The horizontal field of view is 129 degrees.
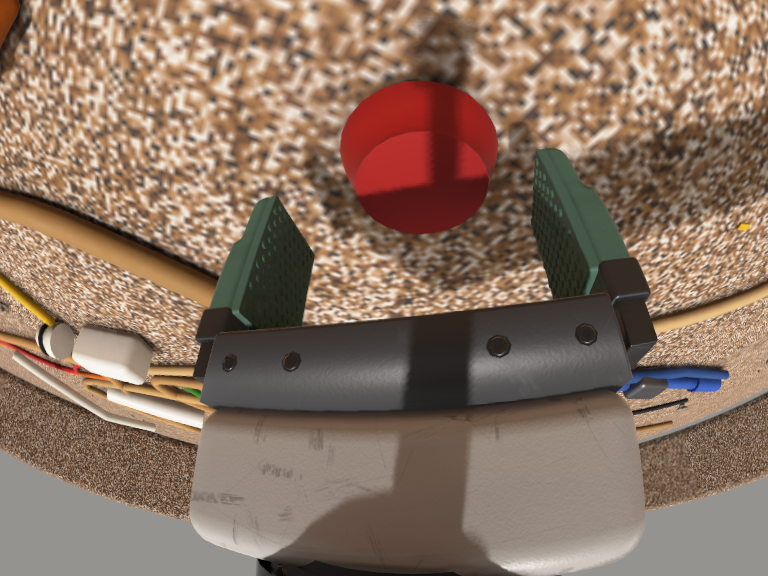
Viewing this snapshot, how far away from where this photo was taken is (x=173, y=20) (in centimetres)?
9.6

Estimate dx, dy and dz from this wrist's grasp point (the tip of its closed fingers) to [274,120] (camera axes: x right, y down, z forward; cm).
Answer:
(-6.3, -5.0, 1.8)

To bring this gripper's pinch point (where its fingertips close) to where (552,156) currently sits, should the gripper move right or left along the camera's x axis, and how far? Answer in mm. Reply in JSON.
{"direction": "right", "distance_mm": 45}

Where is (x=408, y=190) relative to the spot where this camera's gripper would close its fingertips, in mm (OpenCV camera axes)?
(0, -10, 11)

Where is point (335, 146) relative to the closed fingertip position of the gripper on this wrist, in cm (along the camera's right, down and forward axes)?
(-3.4, -3.9, 3.2)

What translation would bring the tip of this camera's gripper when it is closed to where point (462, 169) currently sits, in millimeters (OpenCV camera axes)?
(21, -16, 1)

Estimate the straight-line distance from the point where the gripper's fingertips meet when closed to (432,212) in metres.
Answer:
0.024

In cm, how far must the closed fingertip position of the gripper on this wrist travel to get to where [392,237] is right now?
8.7

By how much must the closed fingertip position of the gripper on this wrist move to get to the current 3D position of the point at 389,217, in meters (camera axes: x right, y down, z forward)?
(-0.007, -0.001, 0.025)

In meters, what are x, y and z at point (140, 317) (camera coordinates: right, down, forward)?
(-0.286, 0.035, 0.330)

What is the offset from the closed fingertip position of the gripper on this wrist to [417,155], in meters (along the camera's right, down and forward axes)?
(0.003, -0.020, -0.003)

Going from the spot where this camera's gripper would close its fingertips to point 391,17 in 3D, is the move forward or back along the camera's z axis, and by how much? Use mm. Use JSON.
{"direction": "back", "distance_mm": 22}

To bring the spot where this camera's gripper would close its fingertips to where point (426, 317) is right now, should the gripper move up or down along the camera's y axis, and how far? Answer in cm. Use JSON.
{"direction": "down", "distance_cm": 3.7}

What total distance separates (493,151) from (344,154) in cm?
6.6

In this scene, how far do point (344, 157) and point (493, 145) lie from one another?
0.067 metres

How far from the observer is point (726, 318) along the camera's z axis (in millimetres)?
296

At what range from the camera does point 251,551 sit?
0.164 ft

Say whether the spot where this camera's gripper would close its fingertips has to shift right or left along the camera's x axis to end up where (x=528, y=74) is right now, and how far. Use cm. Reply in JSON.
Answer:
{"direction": "right", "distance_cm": 5.3}

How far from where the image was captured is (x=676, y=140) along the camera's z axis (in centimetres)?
13.0

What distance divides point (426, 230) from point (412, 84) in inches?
2.65
